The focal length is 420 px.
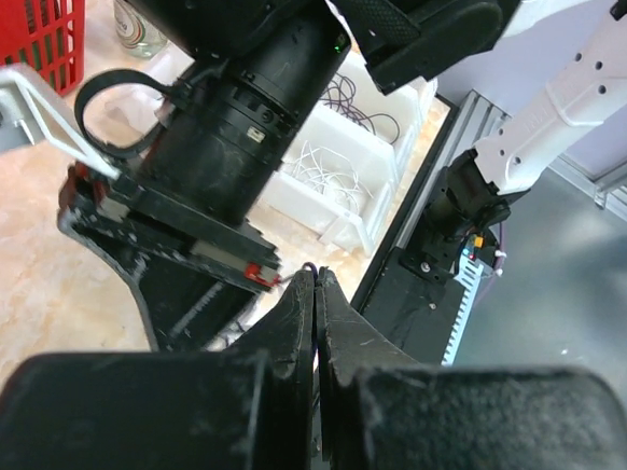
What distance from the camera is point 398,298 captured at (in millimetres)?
535

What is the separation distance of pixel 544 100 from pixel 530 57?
14.74 inches

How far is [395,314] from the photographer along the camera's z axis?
0.524 metres

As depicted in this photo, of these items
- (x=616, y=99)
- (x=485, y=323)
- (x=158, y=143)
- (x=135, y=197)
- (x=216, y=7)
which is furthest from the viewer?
(x=485, y=323)

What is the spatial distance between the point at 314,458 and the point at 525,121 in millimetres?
403

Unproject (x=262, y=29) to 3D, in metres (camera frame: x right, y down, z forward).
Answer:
(-0.019, -0.077, 0.155)

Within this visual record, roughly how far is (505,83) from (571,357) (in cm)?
46.4

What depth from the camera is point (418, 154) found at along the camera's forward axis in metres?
0.662

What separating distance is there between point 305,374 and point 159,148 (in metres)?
0.148

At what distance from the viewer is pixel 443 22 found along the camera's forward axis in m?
0.154

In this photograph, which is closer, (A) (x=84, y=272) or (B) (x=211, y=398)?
(B) (x=211, y=398)

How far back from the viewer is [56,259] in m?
0.426

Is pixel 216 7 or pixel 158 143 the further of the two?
pixel 158 143

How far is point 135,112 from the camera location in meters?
0.474

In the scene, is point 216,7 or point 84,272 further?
point 84,272

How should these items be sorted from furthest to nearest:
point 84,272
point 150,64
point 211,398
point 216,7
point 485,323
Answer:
point 485,323, point 150,64, point 84,272, point 216,7, point 211,398

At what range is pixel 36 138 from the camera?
0.511 ft

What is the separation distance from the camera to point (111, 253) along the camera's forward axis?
0.183 meters

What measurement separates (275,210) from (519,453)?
0.508m

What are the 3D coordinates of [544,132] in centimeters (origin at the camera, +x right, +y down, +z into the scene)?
(21.7, -9.7, 39.1)

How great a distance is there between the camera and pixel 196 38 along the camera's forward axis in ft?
0.489

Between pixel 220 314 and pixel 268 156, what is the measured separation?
0.290 feet

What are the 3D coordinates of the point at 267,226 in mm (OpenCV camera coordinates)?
(-56, -10, 519)
